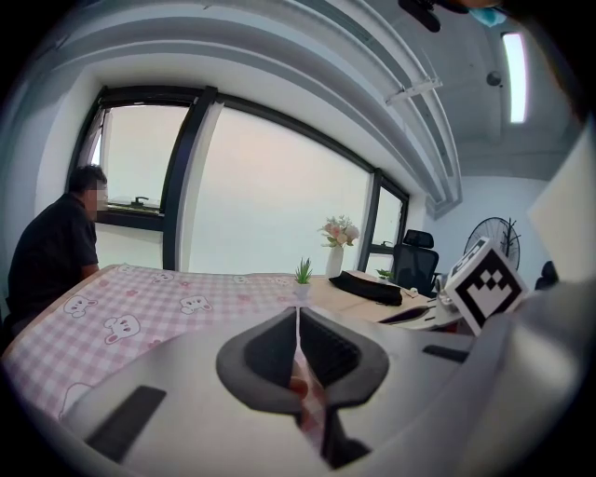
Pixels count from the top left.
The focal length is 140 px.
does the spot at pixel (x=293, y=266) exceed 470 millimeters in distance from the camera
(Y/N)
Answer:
Y.
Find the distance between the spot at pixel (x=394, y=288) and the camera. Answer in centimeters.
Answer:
I'd say 63.4 centimeters.
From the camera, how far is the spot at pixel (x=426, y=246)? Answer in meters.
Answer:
I'd estimate 1.206 meters.
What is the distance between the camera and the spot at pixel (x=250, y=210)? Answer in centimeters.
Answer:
About 92.2 centimeters.
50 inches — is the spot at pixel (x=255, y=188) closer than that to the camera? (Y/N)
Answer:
Y.
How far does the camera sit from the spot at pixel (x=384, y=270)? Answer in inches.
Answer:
It's about 28.4 inches away.
